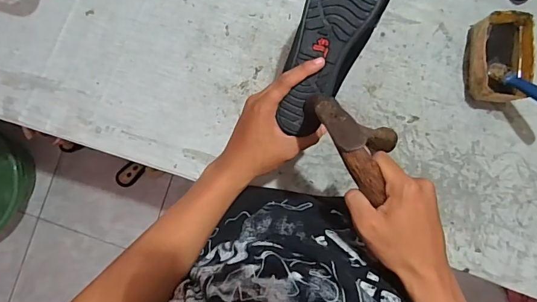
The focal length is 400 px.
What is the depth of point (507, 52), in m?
0.57
